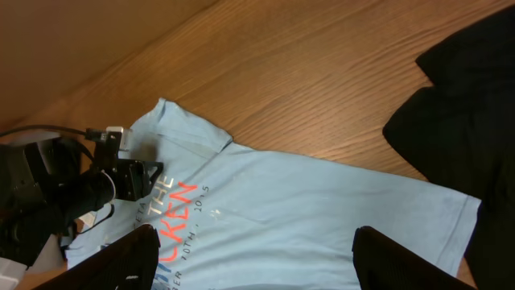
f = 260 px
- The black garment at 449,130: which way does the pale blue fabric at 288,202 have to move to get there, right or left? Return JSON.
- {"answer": "right"}
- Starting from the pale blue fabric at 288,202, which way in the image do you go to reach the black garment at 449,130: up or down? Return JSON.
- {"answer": "up"}
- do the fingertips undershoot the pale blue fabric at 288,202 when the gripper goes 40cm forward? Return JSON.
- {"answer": false}
